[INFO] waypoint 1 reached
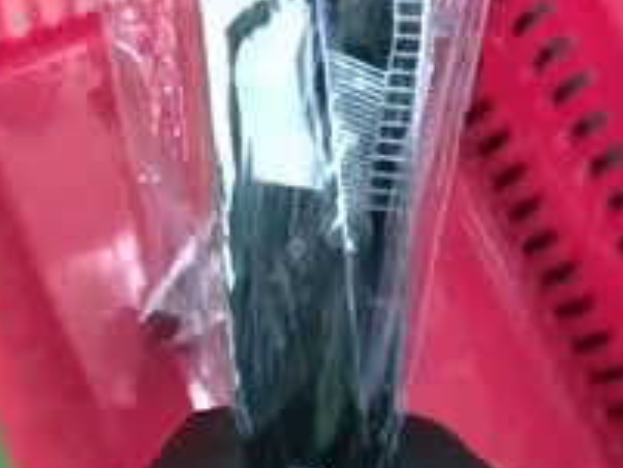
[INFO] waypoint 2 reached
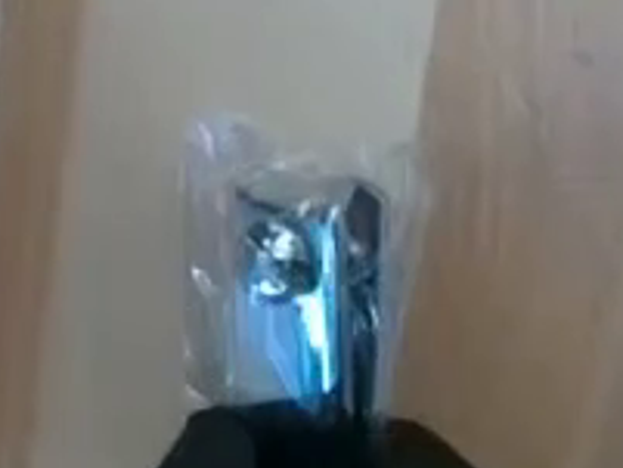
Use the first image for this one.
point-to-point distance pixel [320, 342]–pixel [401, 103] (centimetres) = 2.2
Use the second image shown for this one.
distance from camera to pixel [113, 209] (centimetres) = 8.9
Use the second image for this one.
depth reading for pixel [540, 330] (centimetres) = 9.4
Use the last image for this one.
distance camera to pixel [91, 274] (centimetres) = 9.0
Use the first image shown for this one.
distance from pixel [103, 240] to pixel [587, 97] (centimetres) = 9.1
